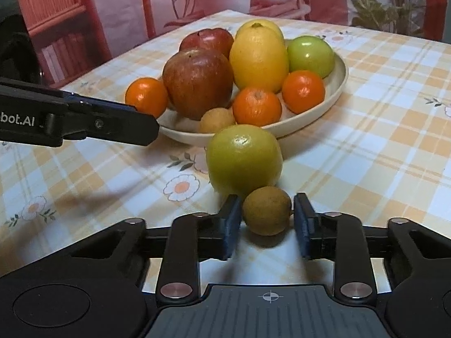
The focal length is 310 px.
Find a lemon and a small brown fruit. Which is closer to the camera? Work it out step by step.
Lemon: pixel (259, 57), depth ~ 25.4 cm
Small brown fruit: pixel (268, 210), depth ~ 14.1 cm
Comparison: 14.1 < 25.4
Closer to the camera: small brown fruit
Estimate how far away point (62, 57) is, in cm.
64.4
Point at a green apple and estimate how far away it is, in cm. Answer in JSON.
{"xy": [310, 55], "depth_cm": 27.8}
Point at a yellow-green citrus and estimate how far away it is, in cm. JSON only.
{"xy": [243, 160], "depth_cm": 16.9}
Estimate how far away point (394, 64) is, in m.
0.32
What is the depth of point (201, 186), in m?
0.21
